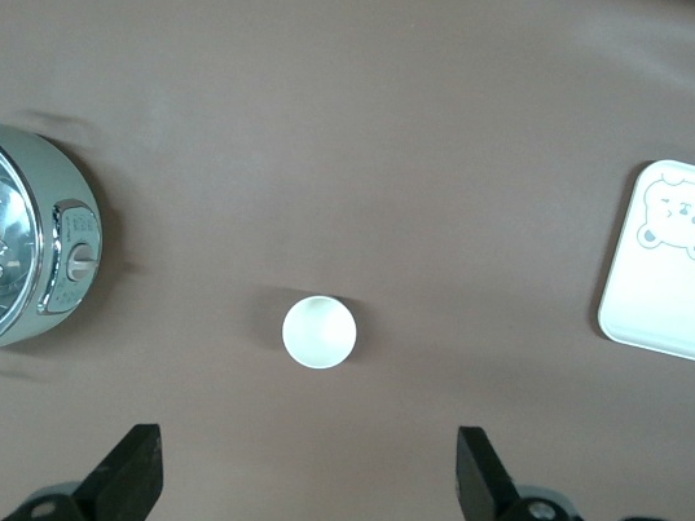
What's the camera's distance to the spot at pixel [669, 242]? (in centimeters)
59.8

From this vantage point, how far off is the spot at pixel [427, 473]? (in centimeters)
62.3

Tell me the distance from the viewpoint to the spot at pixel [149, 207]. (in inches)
23.4

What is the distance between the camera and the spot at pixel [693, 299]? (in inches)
23.8

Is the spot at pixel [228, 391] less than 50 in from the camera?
Yep.

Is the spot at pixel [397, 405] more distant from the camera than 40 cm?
Yep.

